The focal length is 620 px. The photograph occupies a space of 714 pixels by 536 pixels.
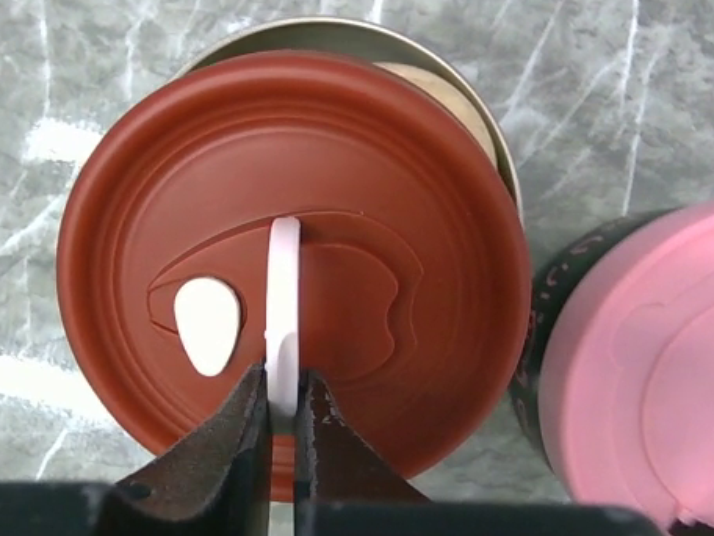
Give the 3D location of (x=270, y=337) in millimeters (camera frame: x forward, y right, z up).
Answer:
(124, -18, -14)

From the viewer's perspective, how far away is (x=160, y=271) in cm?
14.3

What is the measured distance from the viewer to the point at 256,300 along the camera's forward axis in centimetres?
14.3

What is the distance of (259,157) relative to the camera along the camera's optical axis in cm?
13.5

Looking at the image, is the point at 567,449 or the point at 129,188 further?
the point at 567,449

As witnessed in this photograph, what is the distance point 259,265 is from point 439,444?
0.210 feet

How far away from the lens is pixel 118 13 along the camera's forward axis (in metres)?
0.234

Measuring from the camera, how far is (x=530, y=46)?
0.801 ft

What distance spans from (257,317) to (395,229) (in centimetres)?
3.8

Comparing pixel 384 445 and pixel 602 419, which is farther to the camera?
pixel 602 419

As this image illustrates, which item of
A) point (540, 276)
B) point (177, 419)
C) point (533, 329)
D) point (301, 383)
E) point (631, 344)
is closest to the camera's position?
point (301, 383)

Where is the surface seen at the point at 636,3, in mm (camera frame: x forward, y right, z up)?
(246, 106, 100)

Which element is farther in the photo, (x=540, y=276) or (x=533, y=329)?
(x=540, y=276)

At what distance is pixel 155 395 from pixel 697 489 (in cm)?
15.7

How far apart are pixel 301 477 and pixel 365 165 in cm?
7.6

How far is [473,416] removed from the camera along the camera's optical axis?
0.152 meters

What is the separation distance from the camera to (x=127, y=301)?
146 millimetres

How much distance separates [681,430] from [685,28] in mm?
157

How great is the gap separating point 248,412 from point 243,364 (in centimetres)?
4.2

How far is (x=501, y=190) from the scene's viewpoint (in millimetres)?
136

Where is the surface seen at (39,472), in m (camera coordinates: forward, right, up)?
(0.242, -0.133, -0.085)

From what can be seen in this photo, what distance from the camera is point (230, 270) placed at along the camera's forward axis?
14.1cm

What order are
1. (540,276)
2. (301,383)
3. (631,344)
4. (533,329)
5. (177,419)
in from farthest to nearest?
(540,276), (533,329), (631,344), (177,419), (301,383)
